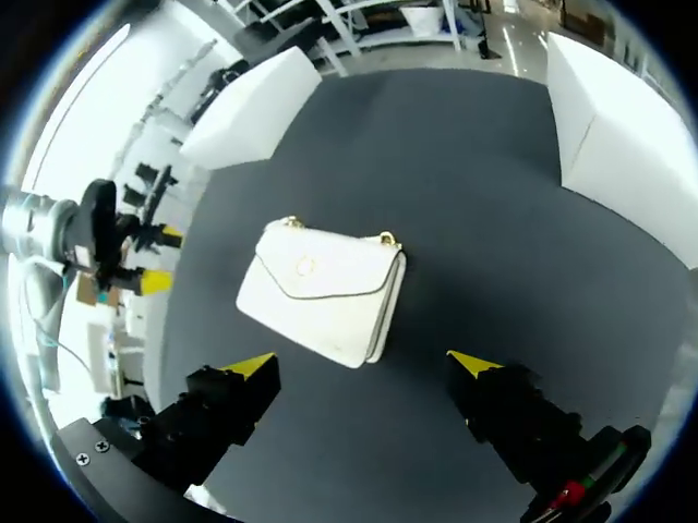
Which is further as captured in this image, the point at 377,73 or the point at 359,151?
the point at 377,73

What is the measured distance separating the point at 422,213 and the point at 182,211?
6.600 ft

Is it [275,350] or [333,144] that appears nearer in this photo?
[275,350]

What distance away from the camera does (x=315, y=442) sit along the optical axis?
26.2 centimetres

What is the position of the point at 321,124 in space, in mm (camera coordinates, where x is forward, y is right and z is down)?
(418, -85, -313)

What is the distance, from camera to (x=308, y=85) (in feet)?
1.499

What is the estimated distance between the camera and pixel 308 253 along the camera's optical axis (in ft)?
0.876

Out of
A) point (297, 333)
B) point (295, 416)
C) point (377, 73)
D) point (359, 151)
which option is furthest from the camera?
point (377, 73)

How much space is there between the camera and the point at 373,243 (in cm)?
24.6

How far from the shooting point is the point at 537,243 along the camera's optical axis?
21.6cm

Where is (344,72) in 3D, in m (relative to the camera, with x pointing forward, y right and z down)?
(0.467, -0.048, -0.556)

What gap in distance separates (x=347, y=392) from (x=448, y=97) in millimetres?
511

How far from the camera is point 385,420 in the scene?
238 mm

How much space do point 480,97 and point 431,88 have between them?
0.332ft

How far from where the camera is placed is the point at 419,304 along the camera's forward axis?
0.260 metres

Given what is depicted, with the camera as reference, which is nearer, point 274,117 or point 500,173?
point 500,173

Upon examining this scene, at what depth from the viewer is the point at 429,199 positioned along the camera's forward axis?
11.23 inches

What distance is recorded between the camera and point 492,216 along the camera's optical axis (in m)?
0.247

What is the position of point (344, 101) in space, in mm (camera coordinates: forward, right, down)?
(417, -38, -380)

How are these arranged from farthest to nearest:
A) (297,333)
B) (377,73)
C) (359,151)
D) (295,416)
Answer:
(377,73) → (359,151) → (295,416) → (297,333)

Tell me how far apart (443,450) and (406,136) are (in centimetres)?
45.0

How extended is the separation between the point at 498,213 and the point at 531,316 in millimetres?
131

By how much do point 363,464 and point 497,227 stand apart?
1.154 ft
